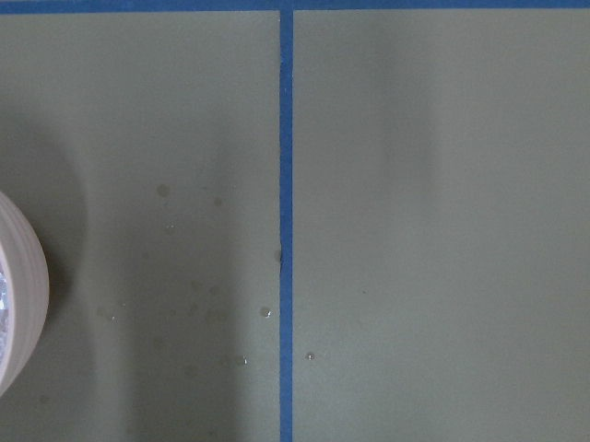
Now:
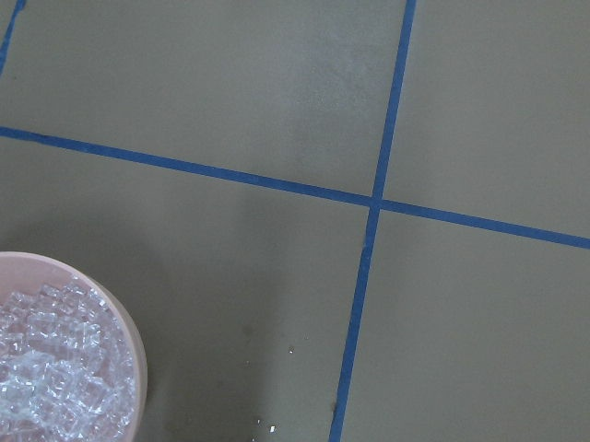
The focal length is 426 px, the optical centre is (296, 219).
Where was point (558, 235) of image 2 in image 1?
out of view
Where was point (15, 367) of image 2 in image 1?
out of view
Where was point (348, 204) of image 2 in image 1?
[251, 13]
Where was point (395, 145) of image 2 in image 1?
out of view
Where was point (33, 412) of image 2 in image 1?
out of view
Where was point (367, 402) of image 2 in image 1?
[315, 243]
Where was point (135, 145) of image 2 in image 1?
out of view
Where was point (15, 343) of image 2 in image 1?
out of view
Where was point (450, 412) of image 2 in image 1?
[411, 234]
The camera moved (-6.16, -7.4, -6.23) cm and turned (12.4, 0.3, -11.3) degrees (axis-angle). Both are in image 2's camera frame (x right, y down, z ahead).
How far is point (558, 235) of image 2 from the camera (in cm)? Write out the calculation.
Match in image 1: out of view, so can't triangulate
Depth by eye ~ 41.0 cm
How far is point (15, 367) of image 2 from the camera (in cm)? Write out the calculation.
Match in image 1: out of view, so can't triangulate
Depth by eye ~ 34.4 cm
